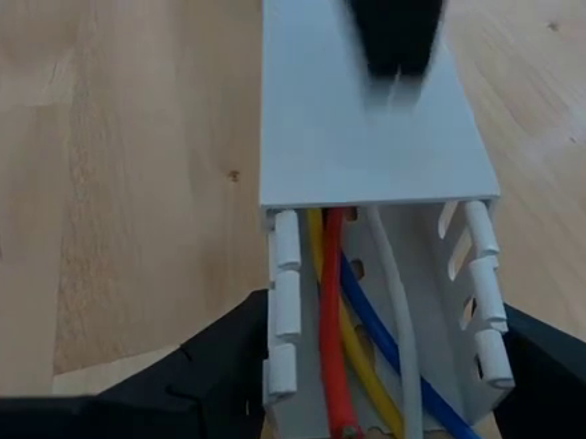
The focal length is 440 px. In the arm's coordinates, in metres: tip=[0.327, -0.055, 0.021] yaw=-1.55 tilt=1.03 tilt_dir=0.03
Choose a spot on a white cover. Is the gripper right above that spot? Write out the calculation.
White cover: pixel (366, 121)
Going straight down, the gripper lands at: (370, 323)
Offset right in the image: about -0.002 m
Offset up in the image: about 0.029 m
Image right, in the arm's axes = (cos(yaw), sin(yaw)) = (cos(-1.55), sin(-1.55)) = (0.021, -1.000)
Image up, in the arm's axes = (-sin(yaw), cos(yaw)) = (1.000, 0.021)
Move = offset right * image right + offset up * image up = -0.002 * (0.021, -1.000) + 0.029 * (1.000, 0.021) = (0.029, 0.003) m
New position = tip + move = (0.327, -0.055) + (0.029, 0.003) = (0.356, -0.052) m
Distance to move = sqrt(0.029^2 + 0.003^2) = 0.029 m
Lined up (within 0.02 m)? 0.029 >= 0.02, so no
